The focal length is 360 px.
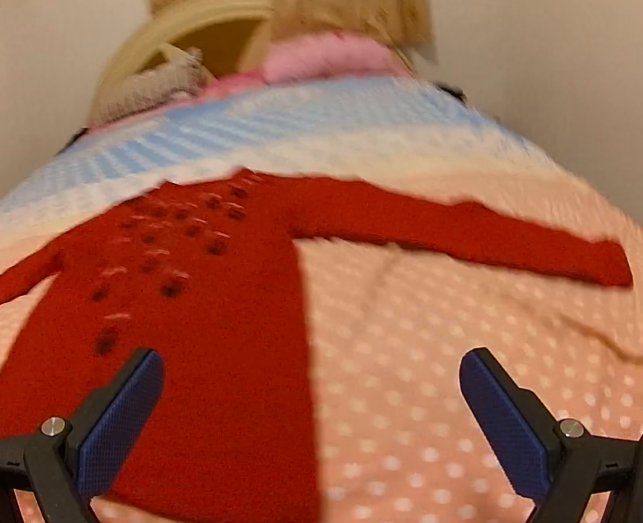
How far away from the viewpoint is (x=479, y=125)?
0.69 meters

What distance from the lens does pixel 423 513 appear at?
0.16 metres

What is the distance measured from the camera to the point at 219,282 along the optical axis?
0.34m

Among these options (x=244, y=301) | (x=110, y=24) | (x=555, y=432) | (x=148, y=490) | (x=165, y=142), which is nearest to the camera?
(x=555, y=432)

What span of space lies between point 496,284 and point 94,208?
2.178 ft

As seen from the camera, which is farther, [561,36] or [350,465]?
[561,36]

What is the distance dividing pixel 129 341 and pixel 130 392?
0.24m

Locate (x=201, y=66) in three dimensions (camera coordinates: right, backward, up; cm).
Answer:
(-63.9, -164.5, 104.0)

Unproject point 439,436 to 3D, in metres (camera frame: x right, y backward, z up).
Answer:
(0.075, -0.201, -0.111)

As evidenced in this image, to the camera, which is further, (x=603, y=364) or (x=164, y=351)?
(x=164, y=351)

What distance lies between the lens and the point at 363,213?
0.41 metres

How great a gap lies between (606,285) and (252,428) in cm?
33.6

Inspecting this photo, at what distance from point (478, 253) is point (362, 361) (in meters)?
0.16

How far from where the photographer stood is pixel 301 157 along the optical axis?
61.4cm

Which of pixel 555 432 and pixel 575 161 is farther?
pixel 575 161

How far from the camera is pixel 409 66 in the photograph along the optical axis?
1713mm

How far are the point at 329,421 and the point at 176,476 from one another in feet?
0.36

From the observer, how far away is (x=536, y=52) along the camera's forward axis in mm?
1345

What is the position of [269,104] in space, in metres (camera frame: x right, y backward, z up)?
(-0.160, -1.032, 0.483)

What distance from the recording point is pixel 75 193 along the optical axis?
2.206ft

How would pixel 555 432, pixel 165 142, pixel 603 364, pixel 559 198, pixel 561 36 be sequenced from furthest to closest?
1. pixel 561 36
2. pixel 165 142
3. pixel 559 198
4. pixel 603 364
5. pixel 555 432

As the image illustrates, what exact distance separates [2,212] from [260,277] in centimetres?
94.7

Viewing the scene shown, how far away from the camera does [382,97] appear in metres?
0.93
